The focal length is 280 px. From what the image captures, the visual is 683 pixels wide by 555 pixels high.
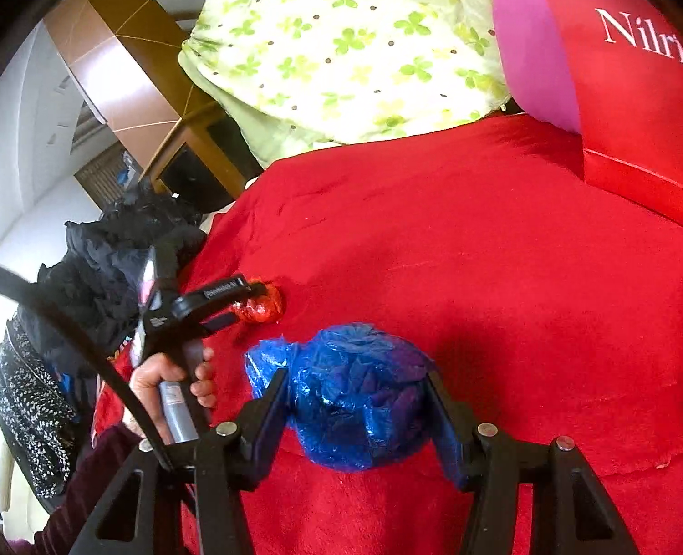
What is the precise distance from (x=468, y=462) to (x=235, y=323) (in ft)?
1.31

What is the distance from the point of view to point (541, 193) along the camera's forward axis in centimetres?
22.8

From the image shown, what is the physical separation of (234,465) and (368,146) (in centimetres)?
63.5

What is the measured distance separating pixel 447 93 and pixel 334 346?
0.73 meters

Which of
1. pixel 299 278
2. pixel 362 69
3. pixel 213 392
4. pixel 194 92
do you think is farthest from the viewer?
pixel 194 92

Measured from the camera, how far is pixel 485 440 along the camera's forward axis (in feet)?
0.21

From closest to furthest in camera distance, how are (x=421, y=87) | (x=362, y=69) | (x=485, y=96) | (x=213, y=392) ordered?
(x=213, y=392) → (x=485, y=96) → (x=421, y=87) → (x=362, y=69)

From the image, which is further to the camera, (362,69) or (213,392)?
(362,69)

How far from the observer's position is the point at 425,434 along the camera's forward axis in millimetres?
104

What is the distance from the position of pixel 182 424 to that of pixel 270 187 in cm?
53.6

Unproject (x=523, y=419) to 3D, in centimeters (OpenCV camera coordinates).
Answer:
(10.7, 8.2, 12.3)

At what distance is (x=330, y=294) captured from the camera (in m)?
0.32

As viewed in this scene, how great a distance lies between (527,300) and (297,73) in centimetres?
91.2

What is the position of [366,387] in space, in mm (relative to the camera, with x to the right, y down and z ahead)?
(9, 42, 101)

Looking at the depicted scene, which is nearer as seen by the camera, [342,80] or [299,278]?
[299,278]

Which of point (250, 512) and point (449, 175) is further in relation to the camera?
point (449, 175)

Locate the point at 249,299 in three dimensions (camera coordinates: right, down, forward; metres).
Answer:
(-0.118, 0.027, 0.343)

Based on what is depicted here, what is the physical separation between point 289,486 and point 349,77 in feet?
3.04

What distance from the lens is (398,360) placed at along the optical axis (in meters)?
0.11

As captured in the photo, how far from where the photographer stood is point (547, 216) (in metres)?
0.21

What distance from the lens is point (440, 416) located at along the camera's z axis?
0.09 m

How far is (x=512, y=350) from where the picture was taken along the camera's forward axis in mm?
157

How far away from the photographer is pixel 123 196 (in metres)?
0.84
